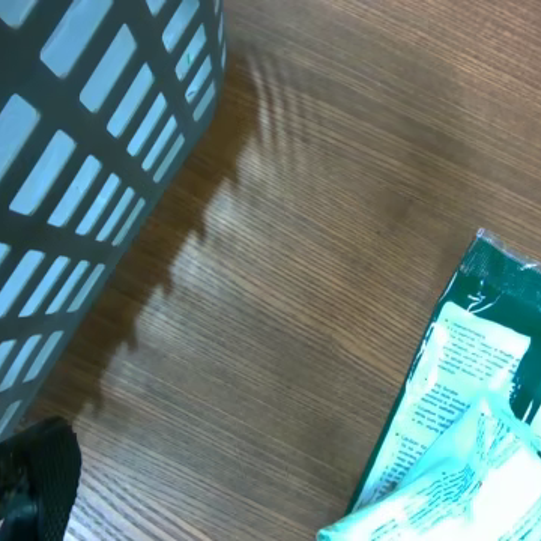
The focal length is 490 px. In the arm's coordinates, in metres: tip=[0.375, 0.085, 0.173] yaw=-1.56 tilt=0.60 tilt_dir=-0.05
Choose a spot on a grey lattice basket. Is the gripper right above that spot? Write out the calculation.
Grey lattice basket: pixel (33, 102)
Where the gripper would land: (319, 376)
Offset right in the picture ~ -0.073 m
Offset up in the picture ~ 0.078 m
Picture right, in the arm's axes = (cos(yaw), sin(yaw)) = (cos(-1.56), sin(-1.56)) = (0.011, -1.000)
Picture up, in the arm's axes = (-sin(yaw), cos(yaw)) = (1.000, 0.011)
Move = offset right * picture right + offset up * picture up = -0.073 * (0.011, -1.000) + 0.078 * (1.000, 0.011) = (0.077, 0.074) m
Goal = tip + move = (0.375, 0.085) + (0.077, 0.074) = (0.452, 0.159) m
Length of the move = sqrt(0.077**2 + 0.074**2) = 0.107 m
Lined up (within 0.02 m)? 0.107 >= 0.02, so no
